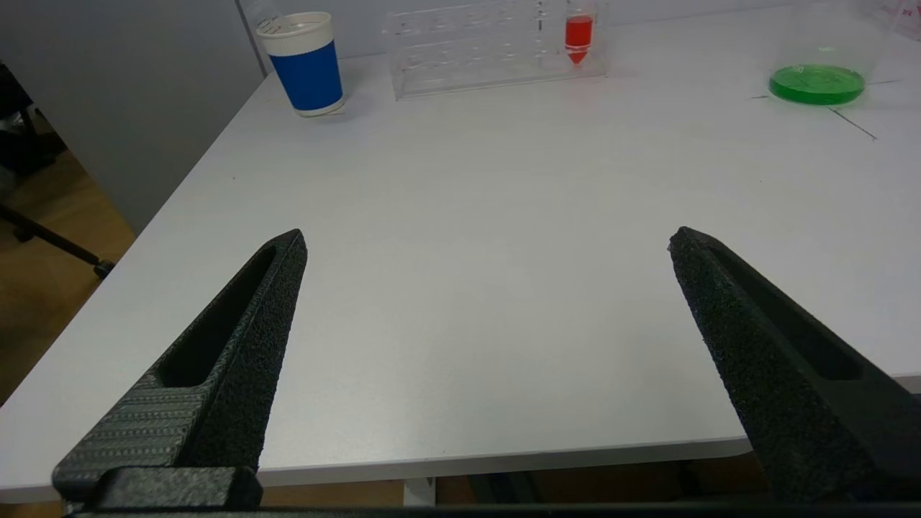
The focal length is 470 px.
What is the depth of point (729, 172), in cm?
35.4
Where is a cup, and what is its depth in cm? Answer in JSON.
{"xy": [296, 34], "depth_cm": 47.2}
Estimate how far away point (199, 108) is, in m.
0.799
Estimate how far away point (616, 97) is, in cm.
47.2
